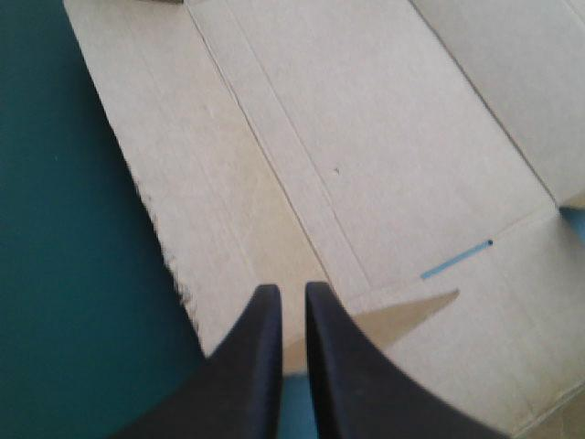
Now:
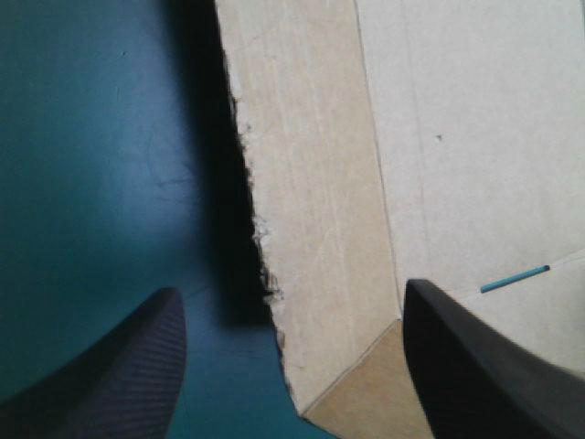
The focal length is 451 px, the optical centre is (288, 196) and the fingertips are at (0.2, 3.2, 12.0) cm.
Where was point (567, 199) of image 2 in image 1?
[485, 179]
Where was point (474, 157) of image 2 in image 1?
[374, 174]
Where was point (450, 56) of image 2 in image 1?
[326, 113]
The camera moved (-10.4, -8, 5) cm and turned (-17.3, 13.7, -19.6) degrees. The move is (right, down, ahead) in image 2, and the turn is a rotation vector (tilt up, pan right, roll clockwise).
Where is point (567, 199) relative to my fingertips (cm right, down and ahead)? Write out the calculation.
In image 1: (485, 179)
Lens distortion: small
Without the rotation = (485, 179) rotated by (17.3, -13.7, 19.6) degrees = (390, 94)
Disparity in x = 390 - 567 = -177 px
Pixels from centre = 390 - 288 = 102 px
Depth = (focal length * move right - pixels from centre * move ahead) / disparity = (451 * (-10.4) - 102 * 5) / (-177) = (-4690.4 - 510) / (-177) = -5200.4 / (-177) = 29.4 cm
Right of the camera ~ 17.9 cm
Down from the camera ~ 0.2 cm
Offset = (right, down, depth) - fingertips = (17.9, 0.2, 29.4) - (0.2, 3.2, 12.0) = (17.7, -3.0, 17.4) cm
Would closing now pinch that exact spot? no
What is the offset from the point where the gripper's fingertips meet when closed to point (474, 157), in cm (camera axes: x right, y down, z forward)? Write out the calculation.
In image 1: (374, 174)
Lens distortion: small
Without the rotation = (374, 174) rotated by (17.3, -13.7, 19.6) degrees = (295, 48)
Disparity in x = 295 - 474 = -179 px
Pixels from centre = 295 - 288 = 7 px
Depth = (focal length * move right - pixels from centre * move ahead) / disparity = (451 * (-10.4) - 7 * 5) / (-179) = (-4690.4 - 35) / (-179) = -4725.4 / (-179) = 26.4 cm
Right of the camera = (x - centre x) * depth / focal length = (474 - 288) * 26.4 / 451 = 10.9 cm
Down from the camera = (y - centre y) * depth / focal length = (157 - 196) * 26.4 / 451 = -2.3 cm
Offset = (right, down, depth) - fingertips = (10.9, -2.3, 26.4) - (0.2, 3.2, 12.0) = (10.7, -5.5, 14.4) cm
Would closing now pinch that exact spot? no
